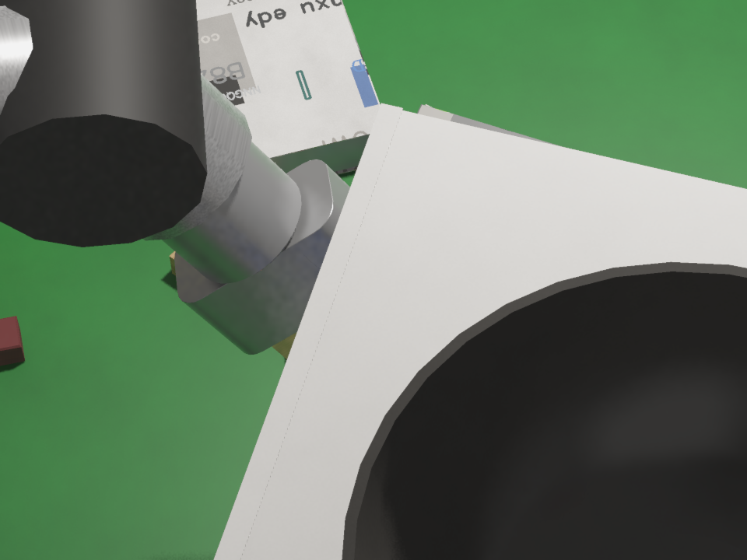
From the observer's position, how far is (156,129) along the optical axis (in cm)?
96.6

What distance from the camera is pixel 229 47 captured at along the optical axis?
4.652ft

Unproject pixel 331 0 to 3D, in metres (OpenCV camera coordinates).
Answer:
(-0.027, -0.175, 1.437)

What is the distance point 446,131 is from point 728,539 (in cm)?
15.8

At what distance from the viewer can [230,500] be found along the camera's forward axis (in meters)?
1.29

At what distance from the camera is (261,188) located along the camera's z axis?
1.06 m

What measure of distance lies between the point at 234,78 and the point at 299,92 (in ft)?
0.14

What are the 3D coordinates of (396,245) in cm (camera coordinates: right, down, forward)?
(0.7, -1.0, 67.6)

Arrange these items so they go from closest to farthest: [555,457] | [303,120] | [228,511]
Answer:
[555,457], [228,511], [303,120]

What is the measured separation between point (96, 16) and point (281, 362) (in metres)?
0.39

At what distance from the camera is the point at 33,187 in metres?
0.99

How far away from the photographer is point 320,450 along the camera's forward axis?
2.095 feet

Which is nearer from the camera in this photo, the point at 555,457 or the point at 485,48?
the point at 555,457

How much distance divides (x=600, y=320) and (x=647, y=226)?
0.260 ft

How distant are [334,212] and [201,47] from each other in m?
0.37

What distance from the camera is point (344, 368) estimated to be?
0.65m

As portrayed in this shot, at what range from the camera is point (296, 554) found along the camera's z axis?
0.62 meters

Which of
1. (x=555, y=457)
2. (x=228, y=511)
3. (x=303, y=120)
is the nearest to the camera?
(x=555, y=457)

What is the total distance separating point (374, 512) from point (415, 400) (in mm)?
31

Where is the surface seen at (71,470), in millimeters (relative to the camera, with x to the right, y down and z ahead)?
(-171, 108, 1298)

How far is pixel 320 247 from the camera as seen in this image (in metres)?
1.08

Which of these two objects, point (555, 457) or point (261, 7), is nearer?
point (555, 457)
